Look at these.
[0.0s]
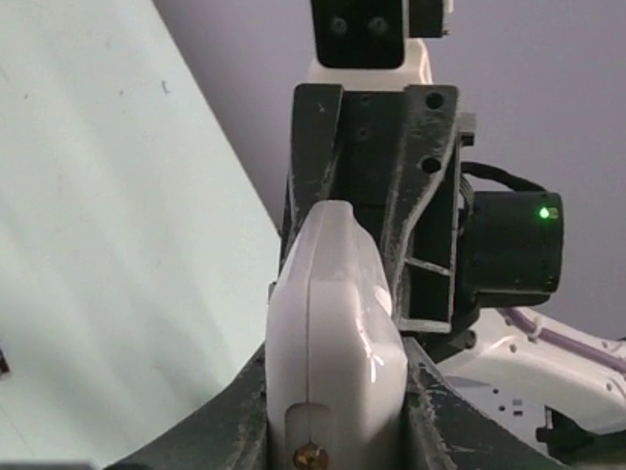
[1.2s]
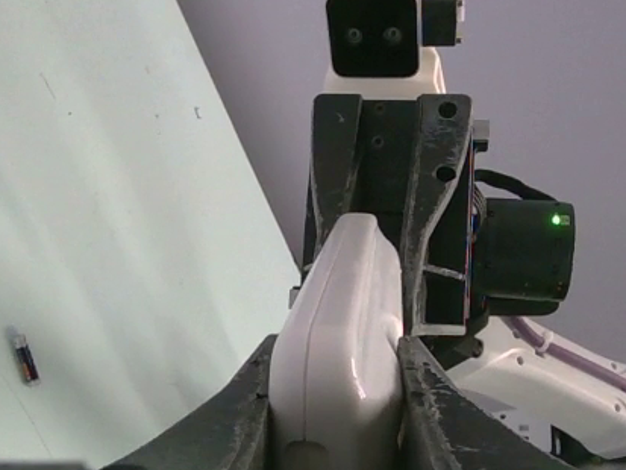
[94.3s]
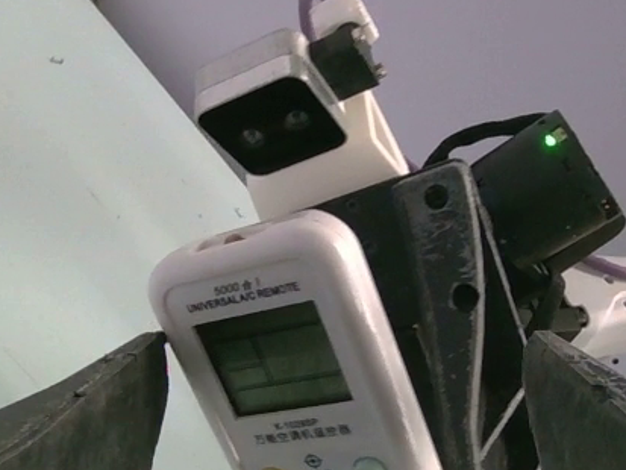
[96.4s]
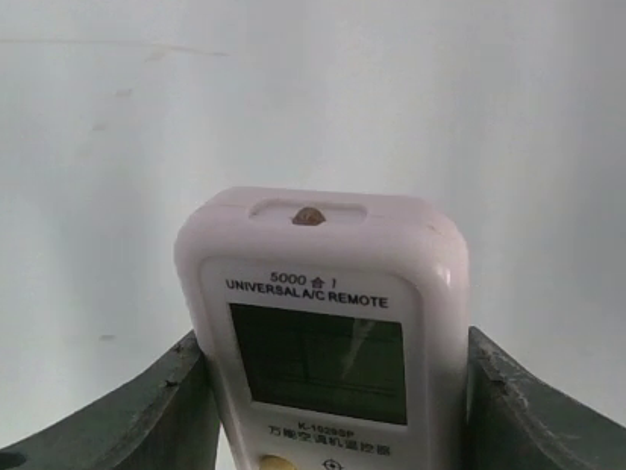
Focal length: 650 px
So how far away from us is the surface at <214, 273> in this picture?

about 11.3 cm

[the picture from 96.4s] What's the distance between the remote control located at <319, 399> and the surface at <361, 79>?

about 19.8 cm

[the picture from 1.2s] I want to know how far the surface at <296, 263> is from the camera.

about 92.7 cm

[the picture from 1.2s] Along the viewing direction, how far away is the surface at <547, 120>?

about 74.1 cm

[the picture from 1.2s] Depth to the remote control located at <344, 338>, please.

about 10.7 cm

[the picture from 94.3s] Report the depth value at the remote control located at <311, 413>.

about 14.1 cm

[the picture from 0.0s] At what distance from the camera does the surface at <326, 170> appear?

about 25.1 cm

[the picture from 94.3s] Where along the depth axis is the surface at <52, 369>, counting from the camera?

about 52.2 cm

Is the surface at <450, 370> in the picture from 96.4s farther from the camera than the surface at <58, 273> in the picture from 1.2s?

nope

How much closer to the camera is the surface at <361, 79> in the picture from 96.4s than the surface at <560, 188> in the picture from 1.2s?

47.5 cm

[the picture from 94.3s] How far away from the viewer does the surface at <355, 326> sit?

about 13.1 cm

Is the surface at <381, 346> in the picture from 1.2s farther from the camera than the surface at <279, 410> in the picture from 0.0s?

yep

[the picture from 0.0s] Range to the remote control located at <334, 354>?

about 9.8 cm

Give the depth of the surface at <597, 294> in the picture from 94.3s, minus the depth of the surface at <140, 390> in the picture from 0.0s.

-26.6 cm

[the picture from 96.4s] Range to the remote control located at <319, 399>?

about 12.0 cm

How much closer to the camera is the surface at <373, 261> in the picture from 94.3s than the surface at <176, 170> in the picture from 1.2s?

53.1 cm

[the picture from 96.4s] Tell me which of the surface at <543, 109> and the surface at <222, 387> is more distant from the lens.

the surface at <543, 109>

